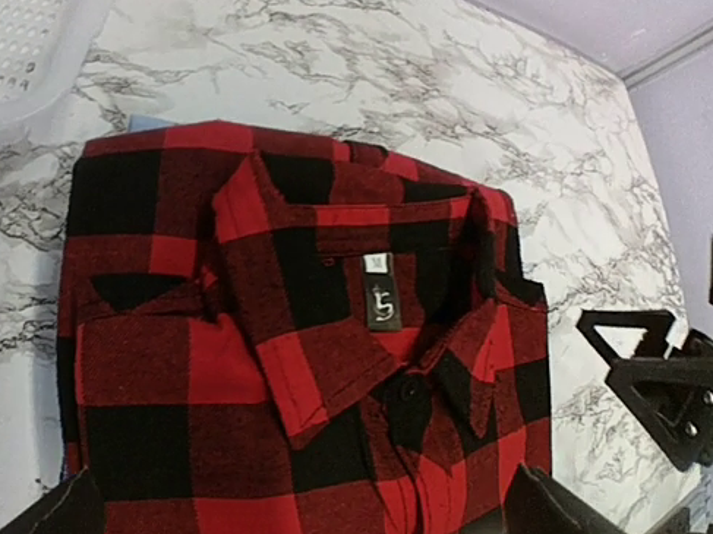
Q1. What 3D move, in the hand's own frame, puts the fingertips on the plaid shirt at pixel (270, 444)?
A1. left 12 mm, down 48 mm, forward 63 mm

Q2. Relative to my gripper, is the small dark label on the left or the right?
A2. right

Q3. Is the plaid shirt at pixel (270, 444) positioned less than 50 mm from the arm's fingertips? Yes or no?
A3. no

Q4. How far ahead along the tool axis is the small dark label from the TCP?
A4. roughly 124 mm

